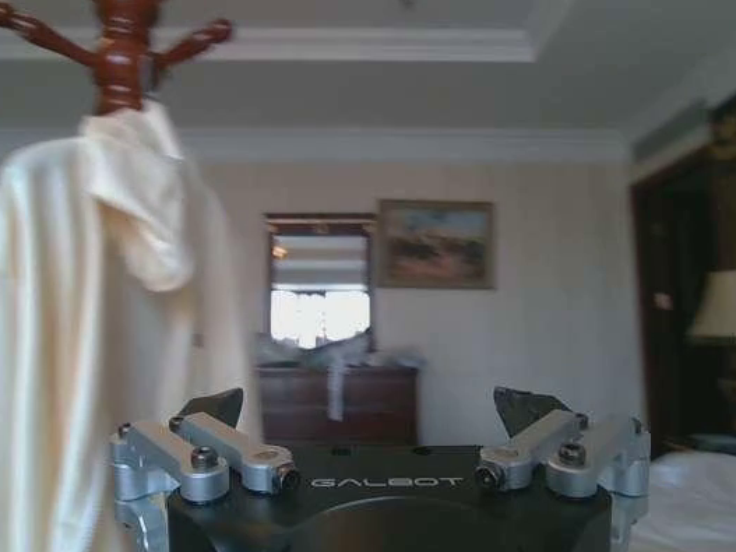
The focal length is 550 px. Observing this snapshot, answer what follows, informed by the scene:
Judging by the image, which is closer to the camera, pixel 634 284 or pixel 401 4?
pixel 401 4

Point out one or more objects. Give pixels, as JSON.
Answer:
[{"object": "clothes", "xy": [74, 378]}]

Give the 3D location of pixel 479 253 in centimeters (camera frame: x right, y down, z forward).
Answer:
(76.3, -15.4, 382.5)

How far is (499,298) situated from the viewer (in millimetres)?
3799

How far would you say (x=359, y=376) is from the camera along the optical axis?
10.439ft

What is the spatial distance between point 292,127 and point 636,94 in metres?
2.17

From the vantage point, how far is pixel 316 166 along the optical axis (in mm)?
3801

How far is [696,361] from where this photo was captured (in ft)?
11.63

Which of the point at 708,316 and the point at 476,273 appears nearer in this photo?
the point at 708,316

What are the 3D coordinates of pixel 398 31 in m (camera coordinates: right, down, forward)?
(0.159, -1.281, 2.879)

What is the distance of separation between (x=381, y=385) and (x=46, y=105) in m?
2.65

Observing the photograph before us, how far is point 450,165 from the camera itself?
153.07 inches

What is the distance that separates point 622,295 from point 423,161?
1646mm

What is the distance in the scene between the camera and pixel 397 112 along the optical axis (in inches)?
139.97

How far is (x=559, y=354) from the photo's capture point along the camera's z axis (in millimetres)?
3772

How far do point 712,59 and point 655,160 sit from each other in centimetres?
74.3

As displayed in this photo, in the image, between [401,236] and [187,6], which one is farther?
[401,236]

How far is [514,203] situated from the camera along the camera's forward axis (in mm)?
3896
